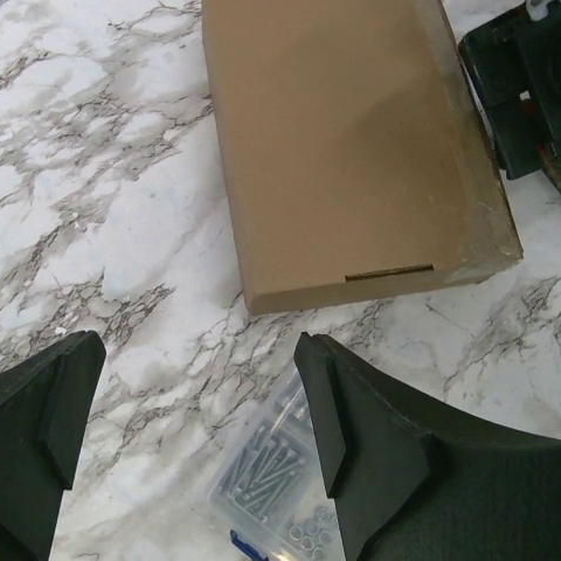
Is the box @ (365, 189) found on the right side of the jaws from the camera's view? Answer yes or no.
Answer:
yes
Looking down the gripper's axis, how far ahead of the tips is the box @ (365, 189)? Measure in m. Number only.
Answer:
0.171
